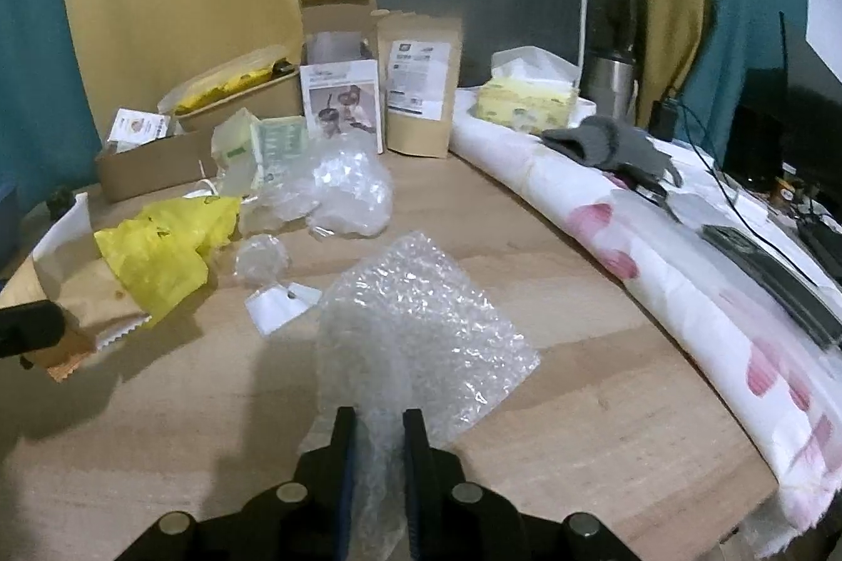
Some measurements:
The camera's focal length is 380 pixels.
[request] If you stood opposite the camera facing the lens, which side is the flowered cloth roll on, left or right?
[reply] left
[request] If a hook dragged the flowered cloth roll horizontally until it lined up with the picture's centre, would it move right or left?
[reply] left
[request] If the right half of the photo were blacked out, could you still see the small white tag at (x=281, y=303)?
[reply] yes
